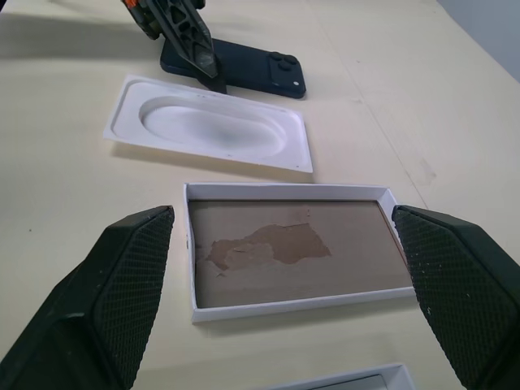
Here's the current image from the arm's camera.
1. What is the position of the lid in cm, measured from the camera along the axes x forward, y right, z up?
(28.2, -8.3, 6.9)
